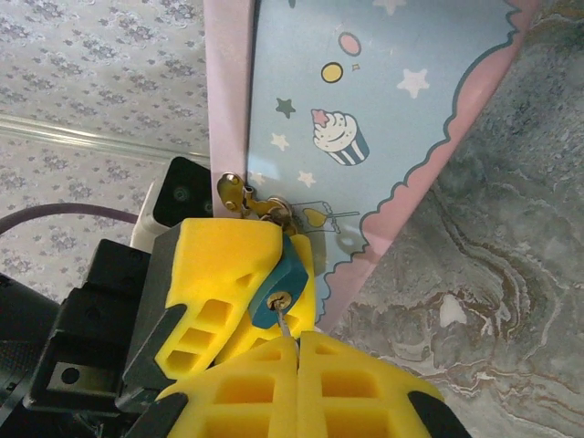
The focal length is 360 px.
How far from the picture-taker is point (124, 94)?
667 mm

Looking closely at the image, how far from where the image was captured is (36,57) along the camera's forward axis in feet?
1.957

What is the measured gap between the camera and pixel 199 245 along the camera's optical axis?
9.9 cm

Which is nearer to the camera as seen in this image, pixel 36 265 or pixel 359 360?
pixel 359 360

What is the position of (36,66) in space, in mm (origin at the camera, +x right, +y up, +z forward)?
(-447, 265, 613)

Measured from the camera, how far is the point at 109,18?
0.516 metres

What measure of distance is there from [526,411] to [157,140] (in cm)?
80.7

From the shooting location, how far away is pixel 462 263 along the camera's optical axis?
19.4cm

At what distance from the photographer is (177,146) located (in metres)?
0.809

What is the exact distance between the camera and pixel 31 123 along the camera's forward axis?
74.6 cm

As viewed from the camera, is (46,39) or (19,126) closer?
(46,39)

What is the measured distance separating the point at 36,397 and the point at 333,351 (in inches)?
4.25

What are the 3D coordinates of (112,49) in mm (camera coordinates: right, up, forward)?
(-293, 272, 570)

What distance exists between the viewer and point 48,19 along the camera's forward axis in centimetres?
52.7

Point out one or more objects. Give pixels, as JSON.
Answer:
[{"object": "padlock", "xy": [283, 276]}, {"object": "key", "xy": [285, 328]}]

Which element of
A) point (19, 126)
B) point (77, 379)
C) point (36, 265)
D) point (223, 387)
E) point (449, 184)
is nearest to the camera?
point (223, 387)

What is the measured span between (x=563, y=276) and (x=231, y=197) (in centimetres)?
13.1

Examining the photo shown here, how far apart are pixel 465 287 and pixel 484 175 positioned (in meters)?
0.060
